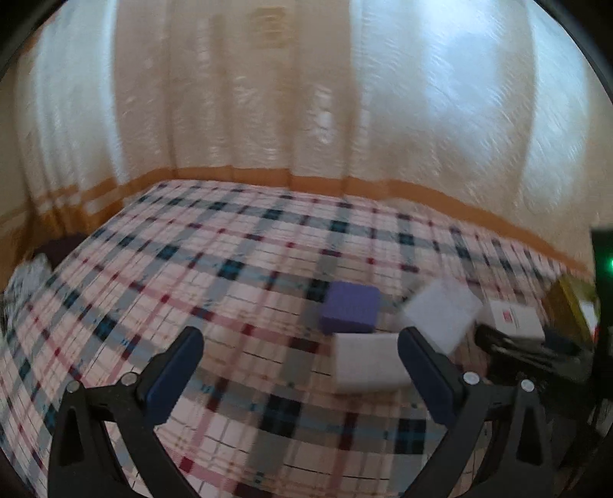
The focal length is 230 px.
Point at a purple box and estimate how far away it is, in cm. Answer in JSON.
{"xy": [351, 312], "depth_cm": 15.4}
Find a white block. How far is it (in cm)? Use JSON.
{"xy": [368, 362], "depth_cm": 12.5}
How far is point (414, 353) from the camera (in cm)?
8.4
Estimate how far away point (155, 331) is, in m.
0.15
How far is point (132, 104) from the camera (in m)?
0.26
